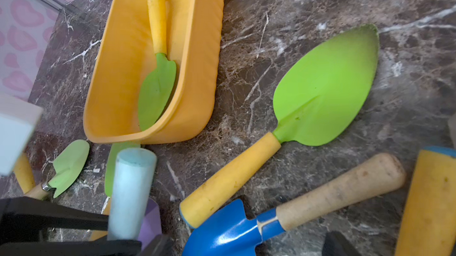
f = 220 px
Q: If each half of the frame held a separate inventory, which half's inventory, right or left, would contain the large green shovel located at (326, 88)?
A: right
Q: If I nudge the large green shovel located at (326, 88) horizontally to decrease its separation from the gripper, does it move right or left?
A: left
